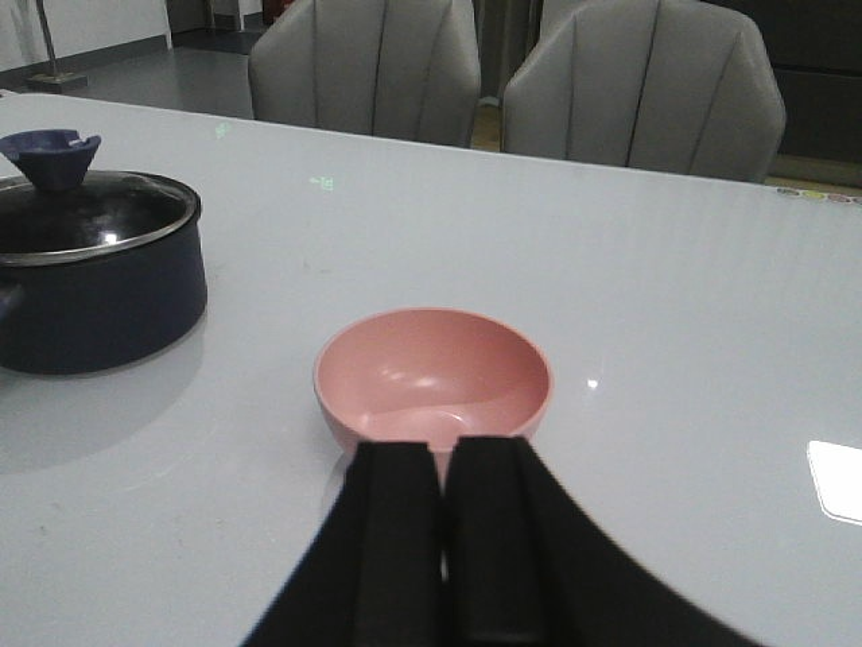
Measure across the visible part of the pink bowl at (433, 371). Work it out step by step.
Physical size ≈ 13.4 cm
Edge pixels: (319, 356), (540, 420)
Size in the image = √((540 - 319)² + (420 - 356)²) = 230 px
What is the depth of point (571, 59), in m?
1.225
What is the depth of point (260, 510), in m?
0.360
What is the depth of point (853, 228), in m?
0.741
